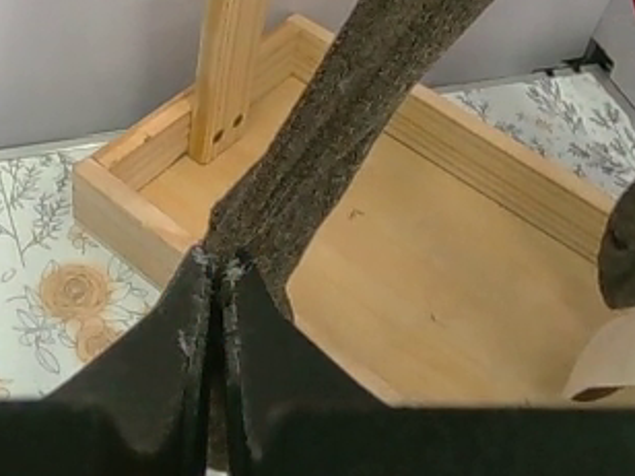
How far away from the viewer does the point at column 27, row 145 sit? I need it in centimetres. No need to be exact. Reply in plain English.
61 centimetres, roughly.
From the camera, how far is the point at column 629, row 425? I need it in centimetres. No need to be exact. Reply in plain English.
Maybe 4 centimetres.
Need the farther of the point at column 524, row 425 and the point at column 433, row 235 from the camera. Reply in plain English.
It would be the point at column 433, row 235.
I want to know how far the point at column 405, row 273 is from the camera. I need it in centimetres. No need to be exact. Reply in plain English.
55 centimetres, roughly.
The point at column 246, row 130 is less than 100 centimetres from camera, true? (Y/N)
Y
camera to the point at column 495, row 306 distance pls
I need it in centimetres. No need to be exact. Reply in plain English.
I'd estimate 55 centimetres.
